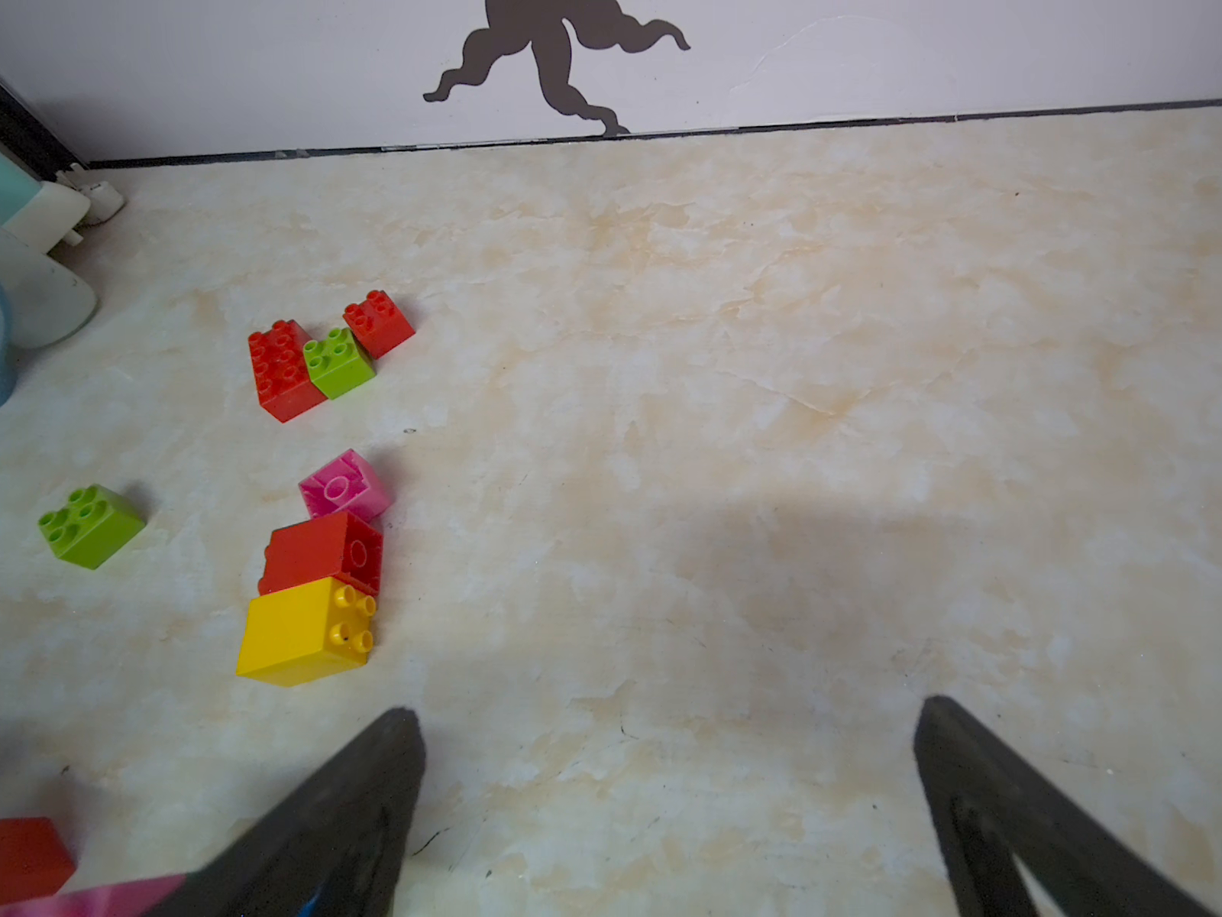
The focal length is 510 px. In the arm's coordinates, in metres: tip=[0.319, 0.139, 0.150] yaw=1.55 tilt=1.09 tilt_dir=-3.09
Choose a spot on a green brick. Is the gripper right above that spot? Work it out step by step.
Green brick: pixel (85, 533)
Spot straight below the gripper: (718, 790)
Error right in the image ~ -0.341 m
Error up in the image ~ 0.110 m
Image right, in the arm's axes = (cos(yaw), sin(yaw)) = (cos(1.55), sin(1.55)) = (0.021, 1.000)
Image up, in the arm's axes = (-sin(yaw), cos(yaw)) = (-1.000, 0.021)
Move = error right * image right + error up * image up = -0.341 * (0.021, 1.000) + 0.110 * (-1.000, 0.021) = (-0.117, -0.339) m
Goal = tip + move = (0.319, 0.139) + (-0.117, -0.339) = (0.202, -0.200) m
Distance to move = sqrt((-0.117)**2 + (-0.339)**2) = 0.359 m
Lined up (within 0.02 m)? 0.359 >= 0.02, so no
